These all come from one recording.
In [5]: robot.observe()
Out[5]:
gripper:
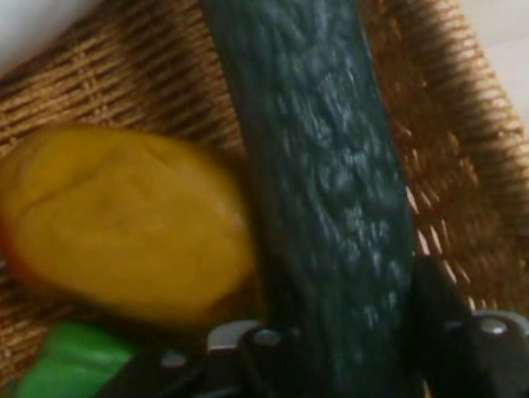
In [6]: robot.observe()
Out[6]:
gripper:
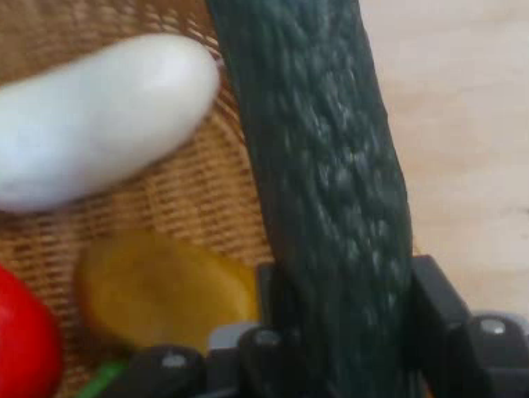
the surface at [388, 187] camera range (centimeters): 17
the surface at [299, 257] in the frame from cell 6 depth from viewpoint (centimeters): 16
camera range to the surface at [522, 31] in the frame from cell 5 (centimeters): 28
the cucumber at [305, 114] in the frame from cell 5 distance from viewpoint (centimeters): 16
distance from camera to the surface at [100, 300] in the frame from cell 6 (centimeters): 32
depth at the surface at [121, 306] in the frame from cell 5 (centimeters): 21
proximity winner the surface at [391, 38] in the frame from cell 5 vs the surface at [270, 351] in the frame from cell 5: surface at [270, 351] in the frame from cell 5
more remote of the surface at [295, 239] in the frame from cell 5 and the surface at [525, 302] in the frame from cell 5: surface at [525, 302] in the frame from cell 5
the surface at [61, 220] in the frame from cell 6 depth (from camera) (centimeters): 39
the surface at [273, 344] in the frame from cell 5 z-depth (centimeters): 13
